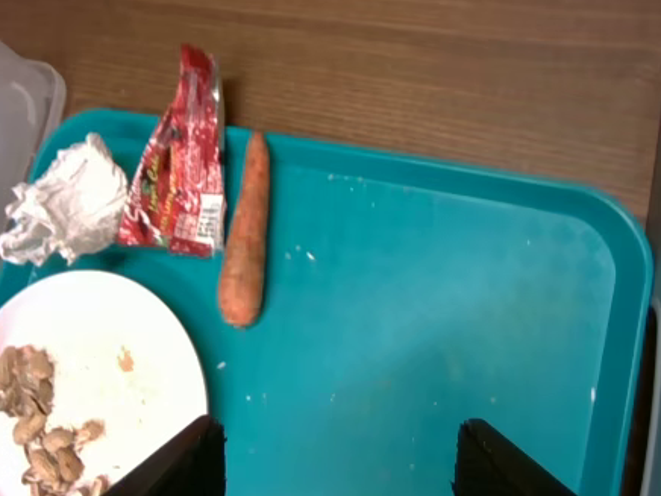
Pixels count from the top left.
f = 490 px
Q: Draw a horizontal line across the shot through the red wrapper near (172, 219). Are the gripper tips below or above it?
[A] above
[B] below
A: B
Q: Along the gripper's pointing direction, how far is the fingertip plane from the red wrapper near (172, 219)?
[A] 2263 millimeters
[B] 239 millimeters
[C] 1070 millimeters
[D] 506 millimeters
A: B
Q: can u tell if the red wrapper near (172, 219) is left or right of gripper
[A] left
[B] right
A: A
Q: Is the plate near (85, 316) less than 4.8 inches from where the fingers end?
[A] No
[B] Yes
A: A
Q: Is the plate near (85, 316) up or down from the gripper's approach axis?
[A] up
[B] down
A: B
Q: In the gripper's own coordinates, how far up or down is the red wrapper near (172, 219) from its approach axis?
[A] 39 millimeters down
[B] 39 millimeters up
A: A
